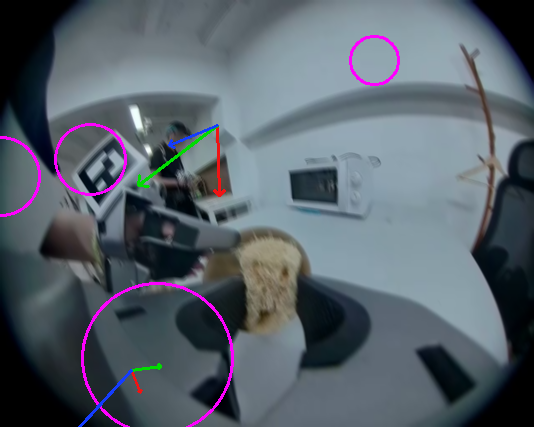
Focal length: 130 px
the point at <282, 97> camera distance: 88.9 centimetres
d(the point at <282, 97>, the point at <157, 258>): 135.7 centimetres
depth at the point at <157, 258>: 10.6 centimetres
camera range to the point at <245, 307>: 9.5 centimetres
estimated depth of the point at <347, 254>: 29.5 centimetres
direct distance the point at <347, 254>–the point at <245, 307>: 30.0 centimetres
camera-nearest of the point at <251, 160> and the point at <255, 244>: the point at <255, 244>
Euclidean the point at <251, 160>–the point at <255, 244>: 169.6 centimetres
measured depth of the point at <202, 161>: 275.1 centimetres
